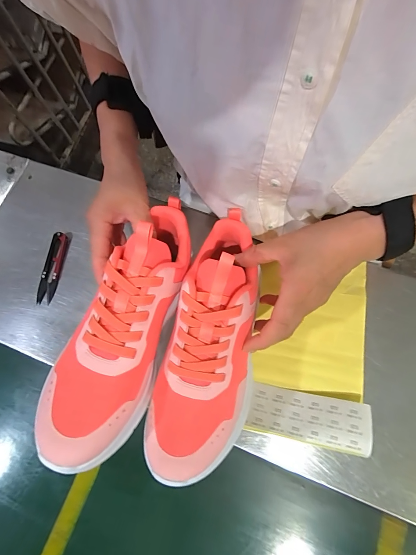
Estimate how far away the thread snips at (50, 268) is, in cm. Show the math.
Opposite edges: (62, 232), (40, 304)
Real size across the view ~ 10.8 cm
Apparent size = sqrt((62 - 40)**2 + (304 - 232)**2) = 75 px
Focal length ~ 280 px
Distance = focal length * real size / apparent size = 280 * 10.8 / 75 = 40.3 cm
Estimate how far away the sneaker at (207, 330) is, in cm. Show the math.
Opposite edges: (239, 208), (170, 486)
Real size across the view ~ 28.0 cm
Apparent size = sqrt((239 - 170)**2 + (486 - 208)**2) = 286 px
Distance = focal length * real size / apparent size = 280 * 28.0 / 286 = 27.4 cm
